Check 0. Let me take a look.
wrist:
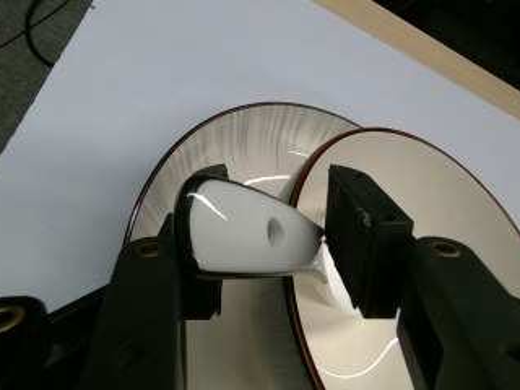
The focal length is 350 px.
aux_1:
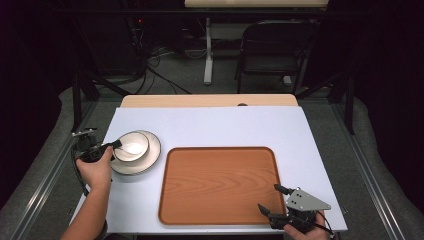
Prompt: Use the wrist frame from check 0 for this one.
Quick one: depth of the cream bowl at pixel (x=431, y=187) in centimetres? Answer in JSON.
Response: {"result_cm": 14.6}

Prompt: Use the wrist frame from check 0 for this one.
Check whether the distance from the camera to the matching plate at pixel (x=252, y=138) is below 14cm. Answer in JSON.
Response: {"result": false}

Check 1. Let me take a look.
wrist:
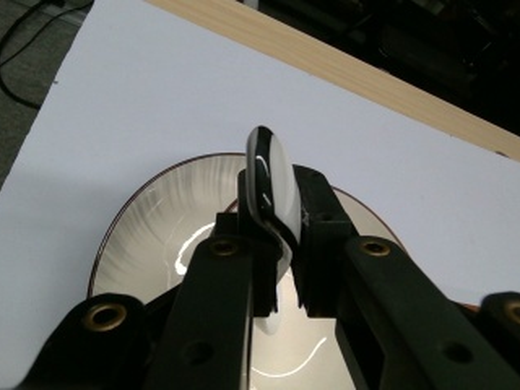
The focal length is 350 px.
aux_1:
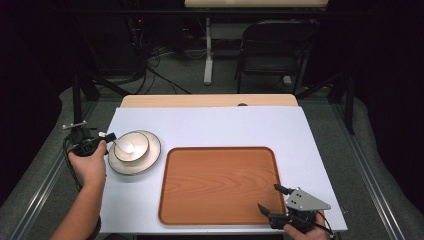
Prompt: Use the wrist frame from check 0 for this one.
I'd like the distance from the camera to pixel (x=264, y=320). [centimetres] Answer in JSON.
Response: {"result_cm": 9.8}

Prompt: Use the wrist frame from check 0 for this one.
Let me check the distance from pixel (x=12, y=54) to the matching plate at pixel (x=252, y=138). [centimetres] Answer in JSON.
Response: {"result_cm": 103.7}

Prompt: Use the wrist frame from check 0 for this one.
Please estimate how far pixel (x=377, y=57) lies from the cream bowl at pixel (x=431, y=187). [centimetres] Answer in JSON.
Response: {"result_cm": 19.0}

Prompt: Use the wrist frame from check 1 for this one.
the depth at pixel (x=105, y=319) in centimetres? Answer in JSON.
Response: {"result_cm": 6.1}

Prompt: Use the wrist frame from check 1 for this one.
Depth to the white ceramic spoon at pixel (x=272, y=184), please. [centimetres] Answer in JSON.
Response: {"result_cm": 8.7}

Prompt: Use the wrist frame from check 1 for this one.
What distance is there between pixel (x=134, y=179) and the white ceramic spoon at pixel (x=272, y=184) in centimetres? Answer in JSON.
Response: {"result_cm": 15.5}

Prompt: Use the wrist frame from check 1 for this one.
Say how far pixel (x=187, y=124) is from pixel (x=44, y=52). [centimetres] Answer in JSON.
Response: {"result_cm": 108.6}

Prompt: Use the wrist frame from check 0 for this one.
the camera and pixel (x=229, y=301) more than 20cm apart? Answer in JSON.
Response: {"result": false}

